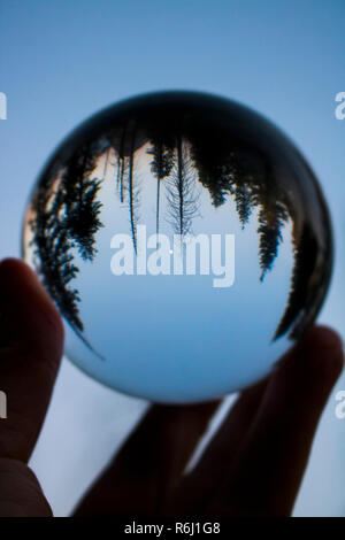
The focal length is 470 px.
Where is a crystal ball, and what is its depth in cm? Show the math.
Location: (179, 246)
Edge pixels: (131, 99), (228, 391)
Apparent span = √((228 − 131)² + (391 − 99)²) = 308 px
Real span ≈ 7.9 cm
Depth = focal length × real span ÷ apparent span = 470 × 7.9 ÷ 308 = 12.1 cm
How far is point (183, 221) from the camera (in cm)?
11.3
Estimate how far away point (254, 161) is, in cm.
12.4
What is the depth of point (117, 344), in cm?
12.4
